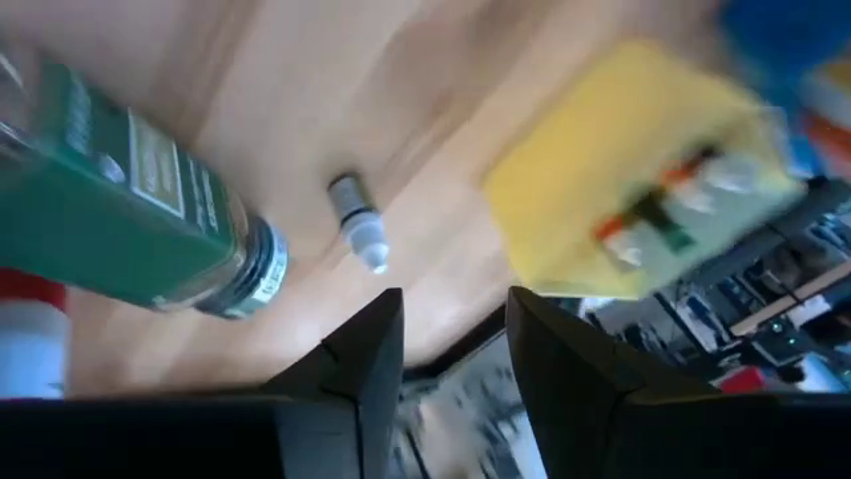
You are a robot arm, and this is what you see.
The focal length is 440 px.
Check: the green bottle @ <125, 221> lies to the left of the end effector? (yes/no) yes
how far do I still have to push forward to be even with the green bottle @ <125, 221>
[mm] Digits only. 21
